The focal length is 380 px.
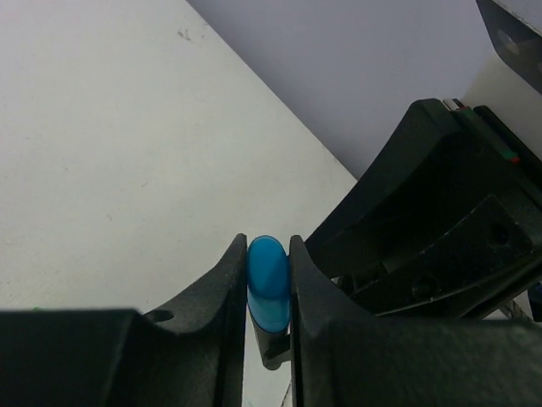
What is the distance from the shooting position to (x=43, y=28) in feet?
1.543

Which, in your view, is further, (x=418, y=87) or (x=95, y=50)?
(x=418, y=87)

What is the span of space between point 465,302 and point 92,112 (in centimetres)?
44.3

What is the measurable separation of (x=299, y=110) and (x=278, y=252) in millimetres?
697

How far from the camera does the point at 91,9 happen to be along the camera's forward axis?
0.543 metres

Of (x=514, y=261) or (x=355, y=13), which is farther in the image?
(x=355, y=13)

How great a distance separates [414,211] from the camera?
0.168 metres

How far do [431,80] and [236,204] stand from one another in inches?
17.29

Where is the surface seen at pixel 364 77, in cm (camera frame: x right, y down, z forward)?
(18.2, -24.3, 71.8)

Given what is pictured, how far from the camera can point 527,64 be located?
0.362ft

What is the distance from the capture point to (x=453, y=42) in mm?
630

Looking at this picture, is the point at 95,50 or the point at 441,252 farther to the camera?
the point at 95,50

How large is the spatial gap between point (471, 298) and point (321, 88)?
0.675 m

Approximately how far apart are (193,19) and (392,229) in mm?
669

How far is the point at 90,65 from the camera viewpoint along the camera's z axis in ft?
1.594

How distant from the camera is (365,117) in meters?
0.755

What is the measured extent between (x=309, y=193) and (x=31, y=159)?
0.405m

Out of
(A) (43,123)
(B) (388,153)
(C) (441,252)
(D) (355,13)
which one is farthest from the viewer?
(D) (355,13)

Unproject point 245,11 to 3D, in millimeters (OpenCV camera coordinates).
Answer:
(-49, -380, 739)

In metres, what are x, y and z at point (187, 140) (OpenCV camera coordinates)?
(-0.115, -0.087, 0.526)

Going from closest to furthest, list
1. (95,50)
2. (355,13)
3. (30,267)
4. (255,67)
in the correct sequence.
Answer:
(30,267) → (95,50) → (355,13) → (255,67)

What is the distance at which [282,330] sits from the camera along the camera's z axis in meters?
0.154

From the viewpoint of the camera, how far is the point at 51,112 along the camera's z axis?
416 mm
